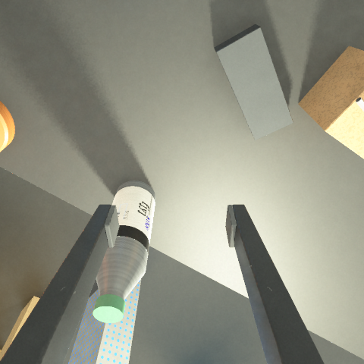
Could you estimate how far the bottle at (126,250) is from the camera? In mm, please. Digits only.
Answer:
315
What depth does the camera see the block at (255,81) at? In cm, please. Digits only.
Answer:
31.7
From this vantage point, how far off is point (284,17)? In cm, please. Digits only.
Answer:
30.6
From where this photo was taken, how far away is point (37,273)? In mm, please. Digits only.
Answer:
1582
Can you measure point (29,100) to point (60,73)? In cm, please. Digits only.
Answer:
5.9
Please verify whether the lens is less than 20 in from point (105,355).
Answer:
no
